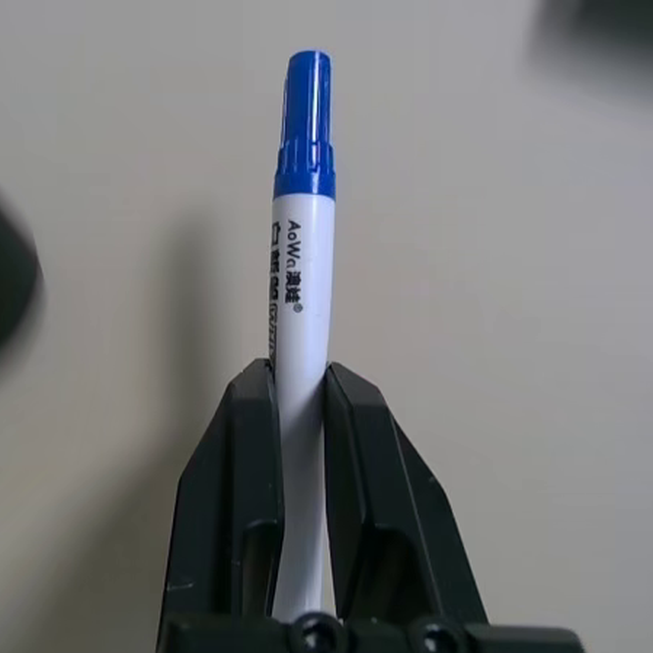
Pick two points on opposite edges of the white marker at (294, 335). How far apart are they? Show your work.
True size ≈ 1.2 cm
Edges: (270, 335), (328, 336)
Size in the image = √((328 − 270)² + (336 − 335)²) = 58 px
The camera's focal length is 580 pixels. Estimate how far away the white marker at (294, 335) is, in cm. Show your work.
Distance from the camera = focal length × true size / size in the image = 580 × 1.2 / 58 = 12.0 cm
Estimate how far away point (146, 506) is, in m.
0.161
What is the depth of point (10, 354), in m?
0.170
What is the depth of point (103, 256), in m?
0.174
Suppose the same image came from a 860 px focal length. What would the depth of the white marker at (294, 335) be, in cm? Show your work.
Distance from the camera = focal length × true size / size in the image = 860 × 1.2 / 58 = 17.8 cm
